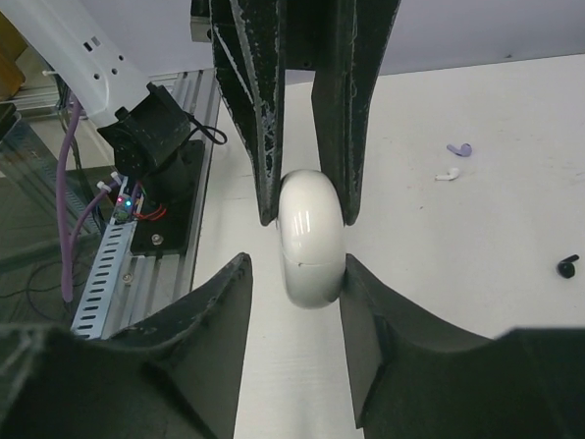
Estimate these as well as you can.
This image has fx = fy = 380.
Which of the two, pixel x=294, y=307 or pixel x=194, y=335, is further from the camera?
Pixel x=294, y=307.
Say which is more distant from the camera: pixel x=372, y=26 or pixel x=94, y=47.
Pixel x=94, y=47.
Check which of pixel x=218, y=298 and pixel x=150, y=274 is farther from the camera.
Pixel x=150, y=274.
